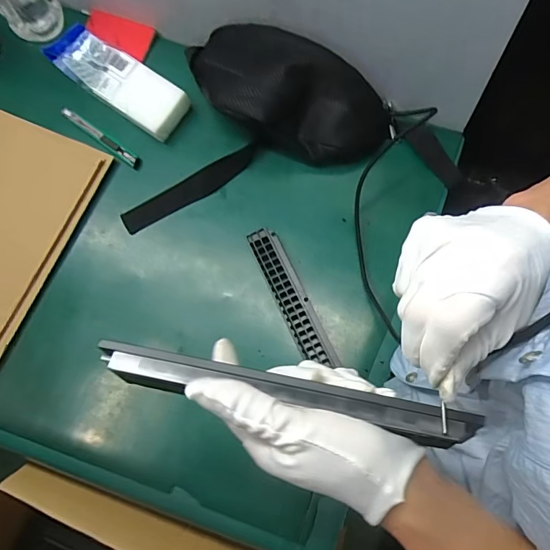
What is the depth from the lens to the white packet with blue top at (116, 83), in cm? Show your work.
Opposite edges: (57, 38), (180, 123)
Physical span across the line of sight: about 20.4 cm
Apparent span = sqrt((180 - 57)^2 + (123 - 38)^2) = 150 px
Focal length: about 430 px
Distance = focal length * physical span / apparent span = 430 * 20.4 / 150 = 58.5 cm
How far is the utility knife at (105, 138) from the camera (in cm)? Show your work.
Opposite edges: (61, 110), (139, 166)
Physical span across the line of sight: about 13.5 cm
Apparent span = sqrt((139 - 61)^2 + (166 - 110)^2) = 96 px
Distance = focal length * physical span / apparent span = 430 * 13.5 / 96 = 60.5 cm
